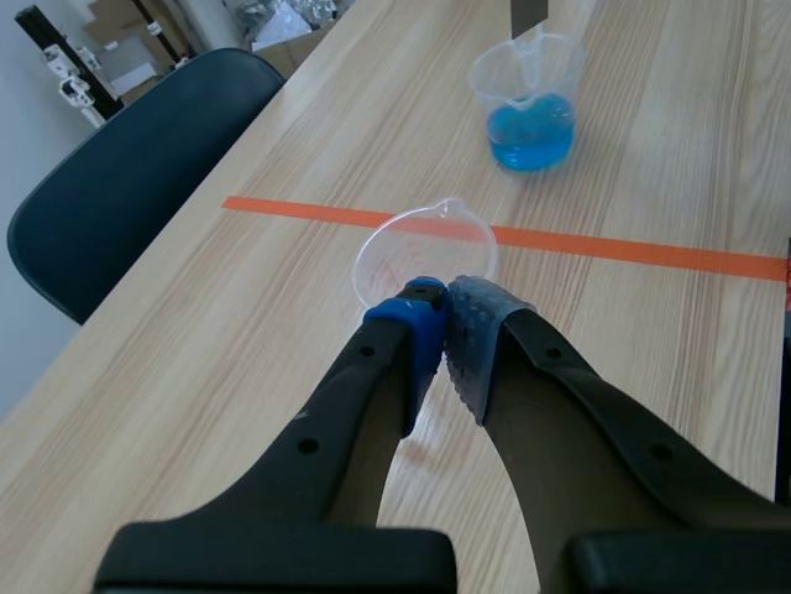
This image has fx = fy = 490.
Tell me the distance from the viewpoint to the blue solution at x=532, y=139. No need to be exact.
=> Relative to the camera, the blue solution at x=532, y=139 sits at a depth of 413 millimeters.
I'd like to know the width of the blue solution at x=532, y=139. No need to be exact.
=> The blue solution at x=532, y=139 is roughly 72 millimeters across.
